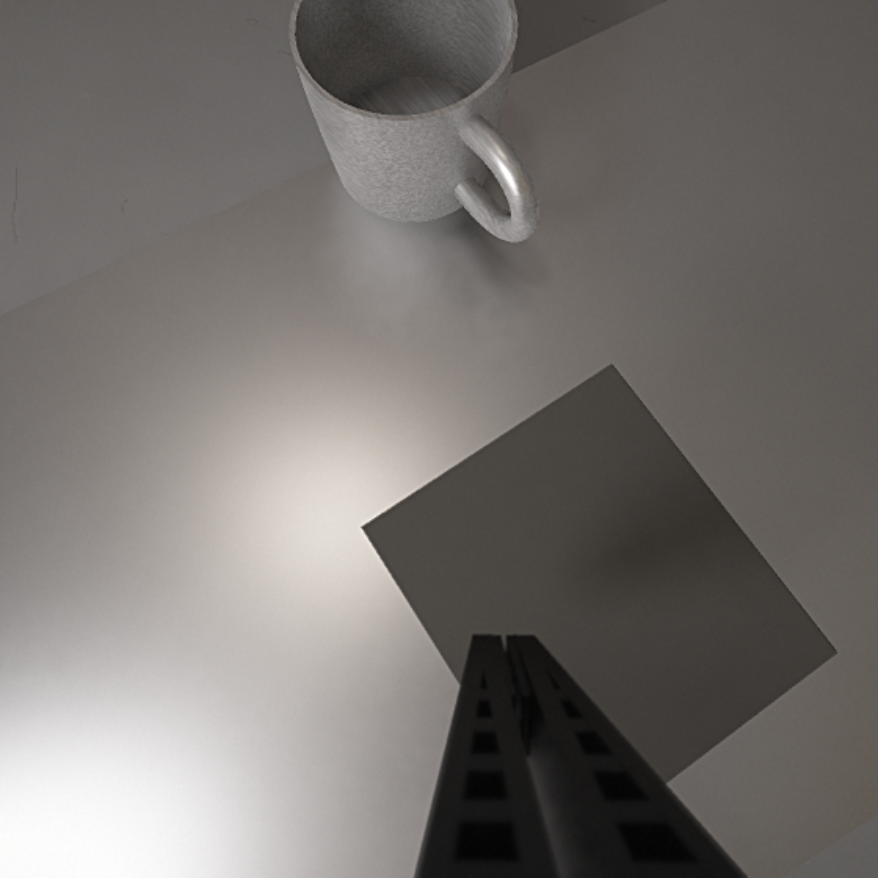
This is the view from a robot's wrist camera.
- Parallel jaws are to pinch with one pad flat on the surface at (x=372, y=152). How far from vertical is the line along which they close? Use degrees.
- 87 deg
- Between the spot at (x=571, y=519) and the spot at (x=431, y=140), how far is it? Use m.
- 0.14 m
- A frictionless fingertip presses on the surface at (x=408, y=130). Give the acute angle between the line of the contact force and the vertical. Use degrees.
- 88 deg
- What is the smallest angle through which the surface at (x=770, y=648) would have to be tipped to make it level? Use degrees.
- 0 deg
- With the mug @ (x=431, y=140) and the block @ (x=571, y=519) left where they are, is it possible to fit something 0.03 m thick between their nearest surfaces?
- Yep
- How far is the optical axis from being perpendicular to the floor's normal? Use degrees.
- 76 deg
